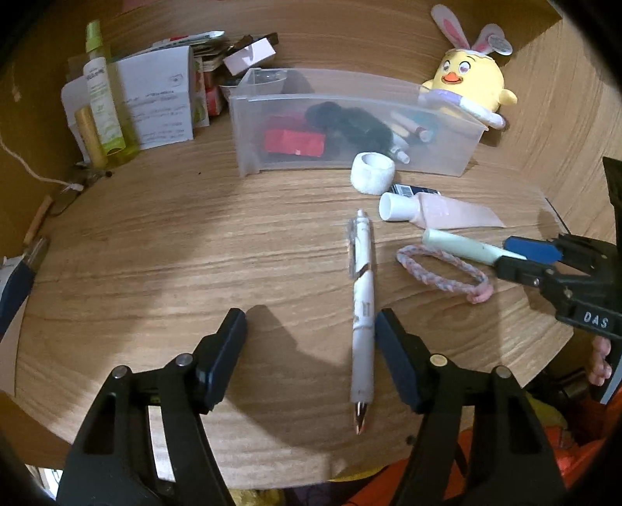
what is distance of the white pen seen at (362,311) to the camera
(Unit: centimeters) roughly 12.2 centimeters
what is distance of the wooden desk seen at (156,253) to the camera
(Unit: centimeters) roughly 15.0 centimeters
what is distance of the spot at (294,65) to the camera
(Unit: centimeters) roughly 32.7 centimeters
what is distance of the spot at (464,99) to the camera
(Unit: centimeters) roughly 26.2 centimeters
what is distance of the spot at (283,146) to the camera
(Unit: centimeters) roughly 19.2 centimeters
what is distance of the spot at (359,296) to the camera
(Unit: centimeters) roughly 12.8 centimeters
